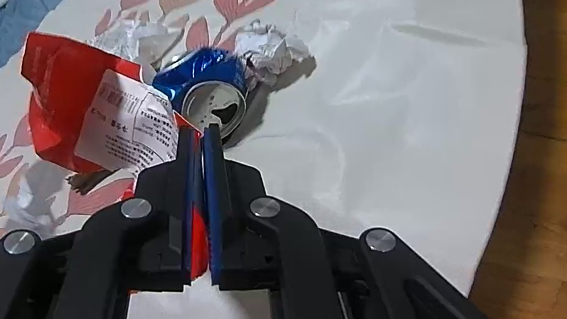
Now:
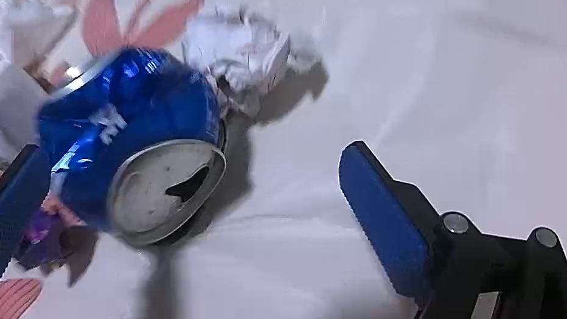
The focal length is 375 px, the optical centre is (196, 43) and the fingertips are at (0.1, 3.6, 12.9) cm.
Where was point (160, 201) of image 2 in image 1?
[207, 116]
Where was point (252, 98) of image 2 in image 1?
[270, 74]
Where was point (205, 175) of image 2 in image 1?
[236, 110]
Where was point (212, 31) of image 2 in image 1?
[249, 37]
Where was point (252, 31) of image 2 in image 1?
[268, 36]
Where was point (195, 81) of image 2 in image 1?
[233, 60]
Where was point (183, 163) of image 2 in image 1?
[221, 97]
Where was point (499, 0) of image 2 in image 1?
[445, 14]
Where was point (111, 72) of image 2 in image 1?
[195, 59]
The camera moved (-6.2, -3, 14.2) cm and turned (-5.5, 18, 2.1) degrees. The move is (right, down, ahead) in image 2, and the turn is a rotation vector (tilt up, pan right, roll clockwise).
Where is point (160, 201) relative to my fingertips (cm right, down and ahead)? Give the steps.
In image 1: (207, 116)
Lens distortion: too large to triangulate
Depth ≈ 13.6 cm
Right of the camera ≈ -1.4 cm
Down from the camera ≈ 6.1 cm
From the fingertips = (right, down, depth) − fingertips = (-1.4, 6.1, 13.6) − (0.1, 3.6, 12.9) = (-1.5, 2.5, 0.7) cm
Between the fingers? no
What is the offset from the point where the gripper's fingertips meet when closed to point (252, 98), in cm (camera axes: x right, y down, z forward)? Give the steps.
In image 1: (270, 74)
Lens distortion: small
Corrected for the turn = (270, 74) rotated by (5.5, -18, -2.1) degrees = (151, 37)
Shift in x = 151 − 252 = -101 px
Pixels from centre = 151 − 196 = -45 px
Depth = (focal length × move right − pixels from centre × move ahead) / shift = (375 × (-6.2) − (-45) × 14.2) / (-101) = (-2325 − (-639)) / (-101) = -1686 / (-101) = 16.7 cm
Right of the camera = (x − centre x) × depth / focal length = (252 − 196) × 16.7 / 375 = 2.5 cm
Down from the camera = (y − centre y) × depth / focal length = (98 − 43) × 16.7 / 375 = 2.4 cm
From the fingertips = (right, down, depth) − fingertips = (2.5, 2.4, 16.7) − (0.1, 3.6, 12.9) = (2.4, -1.2, 3.8) cm
Between the fingers? no
